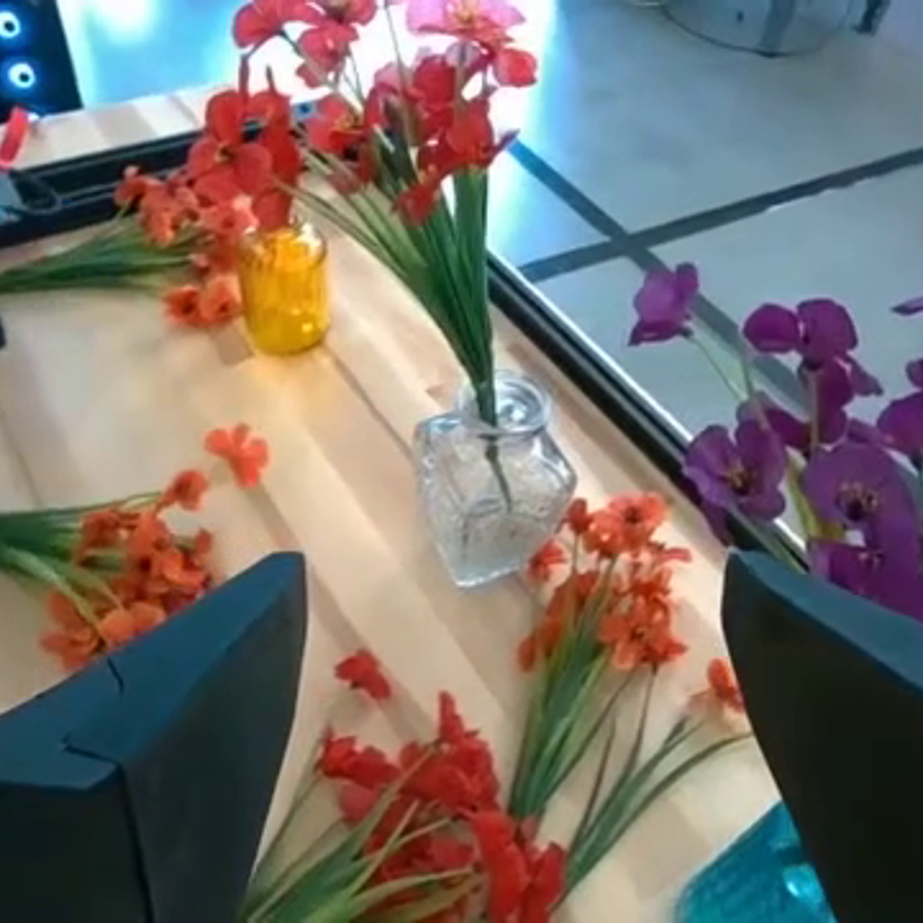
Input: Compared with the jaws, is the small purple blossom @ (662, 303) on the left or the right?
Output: right
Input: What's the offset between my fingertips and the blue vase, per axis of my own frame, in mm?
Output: 98mm right, 199mm down, 132mm forward
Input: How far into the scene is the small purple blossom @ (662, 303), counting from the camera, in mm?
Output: 263mm
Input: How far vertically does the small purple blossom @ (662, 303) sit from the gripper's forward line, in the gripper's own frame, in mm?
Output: 8mm up
